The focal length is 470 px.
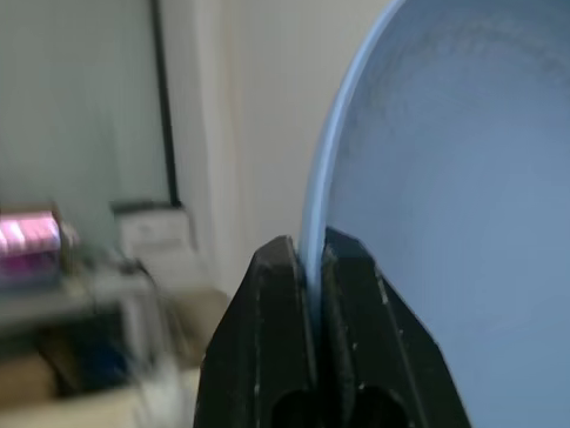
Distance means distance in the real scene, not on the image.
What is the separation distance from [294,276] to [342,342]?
0.041 ft

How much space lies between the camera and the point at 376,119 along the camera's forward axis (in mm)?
123

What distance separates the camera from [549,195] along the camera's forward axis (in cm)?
16.1

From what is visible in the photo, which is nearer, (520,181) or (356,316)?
(356,316)

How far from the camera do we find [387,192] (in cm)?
12.5

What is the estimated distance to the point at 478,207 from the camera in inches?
5.58

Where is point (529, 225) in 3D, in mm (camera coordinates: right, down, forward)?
(78, 4, 153)

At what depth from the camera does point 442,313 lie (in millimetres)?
131

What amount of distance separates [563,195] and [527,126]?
0.091 ft

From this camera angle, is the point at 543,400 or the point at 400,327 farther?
the point at 543,400

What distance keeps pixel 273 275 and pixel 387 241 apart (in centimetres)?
5.8

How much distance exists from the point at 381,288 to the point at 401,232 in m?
0.057

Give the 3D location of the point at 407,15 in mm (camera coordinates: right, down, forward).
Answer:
(30, -49, 116)

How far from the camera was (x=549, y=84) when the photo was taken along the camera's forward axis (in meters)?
0.164

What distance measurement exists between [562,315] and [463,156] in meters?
0.061

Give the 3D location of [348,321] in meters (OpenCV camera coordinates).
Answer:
(0.009, 0.016, 0.068)

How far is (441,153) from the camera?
13.7 cm

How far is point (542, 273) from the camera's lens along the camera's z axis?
15.1 cm

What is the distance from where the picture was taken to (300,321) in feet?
0.220

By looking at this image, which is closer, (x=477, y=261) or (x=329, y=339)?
(x=329, y=339)
